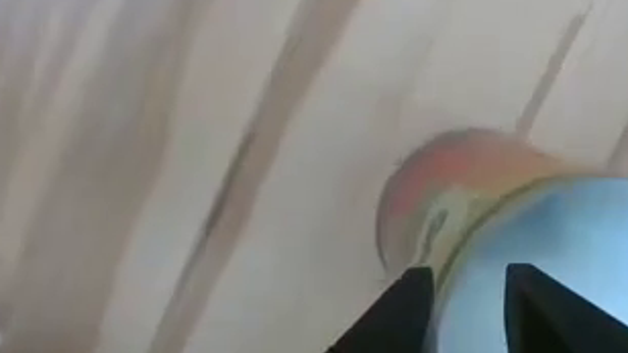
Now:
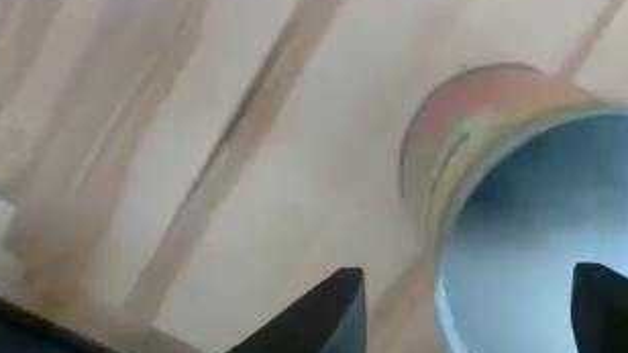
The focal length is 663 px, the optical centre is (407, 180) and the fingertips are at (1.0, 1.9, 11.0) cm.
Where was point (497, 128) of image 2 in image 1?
[473, 206]
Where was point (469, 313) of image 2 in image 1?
out of view
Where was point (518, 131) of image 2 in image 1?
[494, 209]
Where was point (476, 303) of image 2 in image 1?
out of view
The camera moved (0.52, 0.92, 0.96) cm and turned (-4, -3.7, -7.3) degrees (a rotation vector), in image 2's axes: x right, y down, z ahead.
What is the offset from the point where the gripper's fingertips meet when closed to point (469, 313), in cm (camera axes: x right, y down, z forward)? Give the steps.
Same point in image 1: out of view, so can't triangulate
Depth by eye ≈ 13.2 cm
Right of the camera = (x − centre x) × depth / focal length = (469 − 407) × 13.2 / 663 = 1.2 cm
Down from the camera = (y − centre y) × depth / focal length = (313 − 180) × 13.2 / 663 = 2.6 cm
Offset = (right, down, depth) − fingertips = (1.2, 2.6, 13.2) − (1.0, 1.9, 11.0) = (0.2, 0.7, 2.2) cm
Between the fingers? no
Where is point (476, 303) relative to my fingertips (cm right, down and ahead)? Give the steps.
Same point in image 1: out of view, so can't triangulate
Depth by eye ≈ 13.1 cm
Right of the camera = (x − centre x) × depth / focal length = (476 − 407) × 13.1 / 663 = 1.4 cm
Down from the camera = (y − centre y) × depth / focal length = (303 − 180) × 13.1 / 663 = 2.4 cm
Offset = (right, down, depth) − fingertips = (1.4, 2.4, 13.1) − (1.0, 1.9, 11.0) = (0.4, 0.5, 2.1) cm
Between the fingers? no
